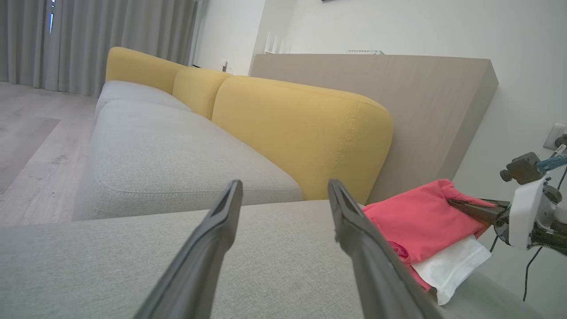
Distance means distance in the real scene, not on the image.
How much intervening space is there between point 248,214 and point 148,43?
132.55 inches

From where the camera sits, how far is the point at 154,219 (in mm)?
293

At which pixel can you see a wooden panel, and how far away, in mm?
(420, 111), 777 mm

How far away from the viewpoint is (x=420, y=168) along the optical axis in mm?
771

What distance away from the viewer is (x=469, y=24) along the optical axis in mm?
869

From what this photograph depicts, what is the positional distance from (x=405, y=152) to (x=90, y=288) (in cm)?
90.8

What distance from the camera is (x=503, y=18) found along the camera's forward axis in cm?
78.2

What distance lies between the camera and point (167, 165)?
499mm

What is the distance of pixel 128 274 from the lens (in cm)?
19.0

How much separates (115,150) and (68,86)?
3009 millimetres

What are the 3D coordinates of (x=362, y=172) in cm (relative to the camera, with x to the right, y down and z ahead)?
(27.9, 1.3, 76.4)

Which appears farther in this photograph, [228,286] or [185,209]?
[185,209]

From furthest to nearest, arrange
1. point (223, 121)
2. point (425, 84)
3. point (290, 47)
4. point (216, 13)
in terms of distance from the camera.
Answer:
point (216, 13) > point (290, 47) > point (223, 121) > point (425, 84)

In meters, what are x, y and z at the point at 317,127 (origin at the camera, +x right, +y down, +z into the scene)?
(0.117, -0.143, 0.744)

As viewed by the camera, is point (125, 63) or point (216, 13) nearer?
point (125, 63)

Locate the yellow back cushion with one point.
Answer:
[301,133]

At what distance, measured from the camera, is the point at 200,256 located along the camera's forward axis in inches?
2.58

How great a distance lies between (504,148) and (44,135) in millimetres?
2312

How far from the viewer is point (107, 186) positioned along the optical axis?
1.323 ft
